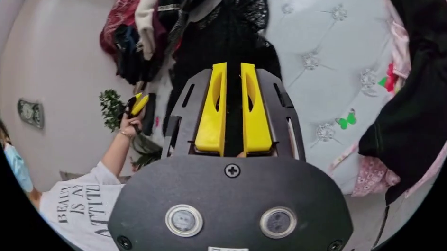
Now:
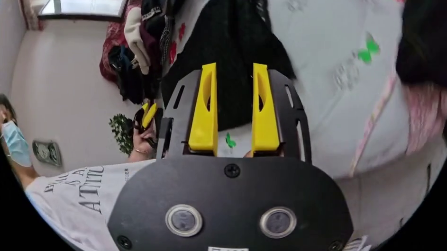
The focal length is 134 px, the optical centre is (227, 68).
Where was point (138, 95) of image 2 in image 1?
[133, 76]
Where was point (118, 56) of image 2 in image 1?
[124, 36]
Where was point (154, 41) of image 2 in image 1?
[164, 32]
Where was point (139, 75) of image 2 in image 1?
[141, 58]
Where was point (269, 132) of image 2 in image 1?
moved
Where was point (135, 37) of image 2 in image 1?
[147, 25]
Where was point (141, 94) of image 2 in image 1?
[138, 76]
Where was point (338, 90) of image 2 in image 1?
[317, 138]
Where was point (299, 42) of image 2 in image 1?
[301, 94]
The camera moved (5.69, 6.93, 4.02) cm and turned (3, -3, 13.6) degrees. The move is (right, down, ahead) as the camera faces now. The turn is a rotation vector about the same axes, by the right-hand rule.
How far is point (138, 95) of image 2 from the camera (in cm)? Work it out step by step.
Same point in image 1: (133, 76)
Lens distortion: too large to triangulate
Estimated depth ≈ 86.2 cm
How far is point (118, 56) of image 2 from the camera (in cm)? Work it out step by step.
Same point in image 1: (124, 36)
Lens distortion: too large to triangulate
Estimated depth ≈ 71.0 cm
